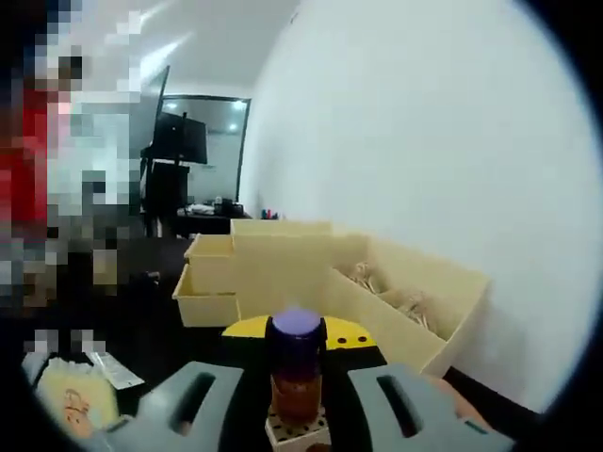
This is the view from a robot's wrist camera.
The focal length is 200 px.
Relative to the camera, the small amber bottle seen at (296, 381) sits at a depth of 9.0 centimetres.
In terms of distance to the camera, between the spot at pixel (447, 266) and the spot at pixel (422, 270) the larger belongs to the spot at pixel (422, 270).
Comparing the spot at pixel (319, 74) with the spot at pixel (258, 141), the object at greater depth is the spot at pixel (258, 141).
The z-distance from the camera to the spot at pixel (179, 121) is 102.6 centimetres.
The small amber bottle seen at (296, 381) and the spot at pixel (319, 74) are 75.7 centimetres apart.
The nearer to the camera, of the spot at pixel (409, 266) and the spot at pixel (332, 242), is the spot at pixel (409, 266).
